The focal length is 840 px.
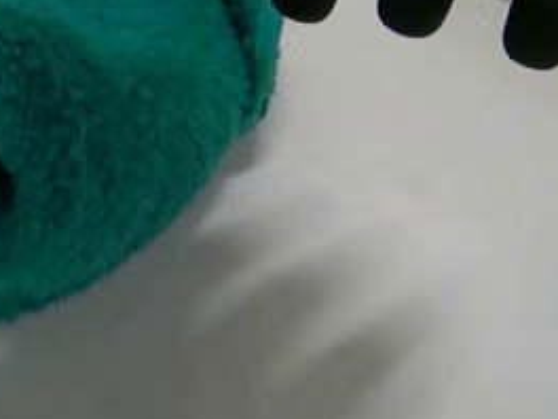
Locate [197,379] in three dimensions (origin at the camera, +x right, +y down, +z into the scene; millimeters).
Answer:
(-19, 39, 189)

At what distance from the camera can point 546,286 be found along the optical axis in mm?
301

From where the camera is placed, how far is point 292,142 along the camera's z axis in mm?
301

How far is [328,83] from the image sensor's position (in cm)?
35.7

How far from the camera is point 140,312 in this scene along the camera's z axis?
0.197 m

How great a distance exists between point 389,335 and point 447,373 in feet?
0.061

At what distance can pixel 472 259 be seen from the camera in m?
0.292

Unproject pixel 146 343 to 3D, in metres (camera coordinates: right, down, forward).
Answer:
(-0.031, 0.031, 0.190)

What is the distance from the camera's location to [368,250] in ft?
0.874

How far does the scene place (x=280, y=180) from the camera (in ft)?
0.903

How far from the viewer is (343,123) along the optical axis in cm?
33.2

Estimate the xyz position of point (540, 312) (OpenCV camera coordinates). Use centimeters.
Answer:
(8.4, 3.4, 28.4)

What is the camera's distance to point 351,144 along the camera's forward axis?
0.320 metres
